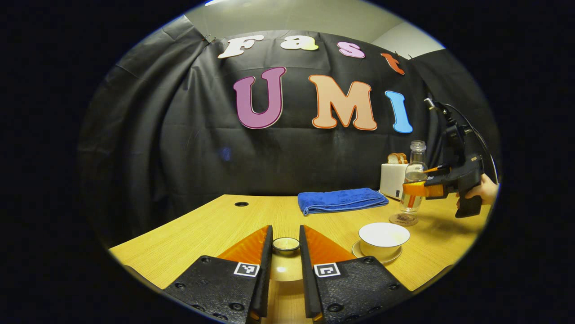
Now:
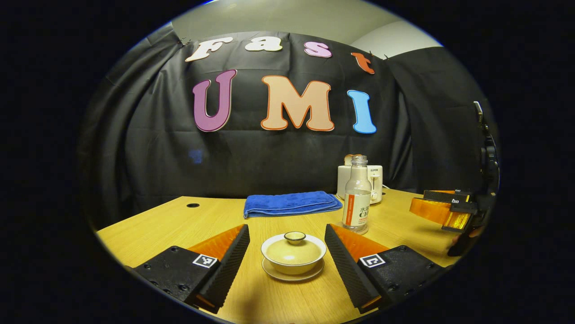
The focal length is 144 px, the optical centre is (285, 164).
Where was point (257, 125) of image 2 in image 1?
[306, 123]
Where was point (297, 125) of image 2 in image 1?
[345, 124]
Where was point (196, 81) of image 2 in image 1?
[236, 77]
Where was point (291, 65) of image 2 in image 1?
[331, 64]
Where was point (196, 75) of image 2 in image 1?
[234, 72]
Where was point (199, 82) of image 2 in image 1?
[240, 79]
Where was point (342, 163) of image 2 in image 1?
[385, 161]
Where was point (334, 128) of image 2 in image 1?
[377, 127]
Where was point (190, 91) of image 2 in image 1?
[230, 87]
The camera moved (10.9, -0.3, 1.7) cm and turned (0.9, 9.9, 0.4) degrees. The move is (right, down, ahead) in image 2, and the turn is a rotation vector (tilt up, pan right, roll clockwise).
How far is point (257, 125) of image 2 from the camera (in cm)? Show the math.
Match in image 1: (306, 123)
Lens distortion: too large to triangulate
Depth ≈ 57.9 cm
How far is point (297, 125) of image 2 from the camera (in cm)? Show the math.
Match in image 1: (345, 124)
Lens distortion: too large to triangulate
Depth ≈ 60.1 cm
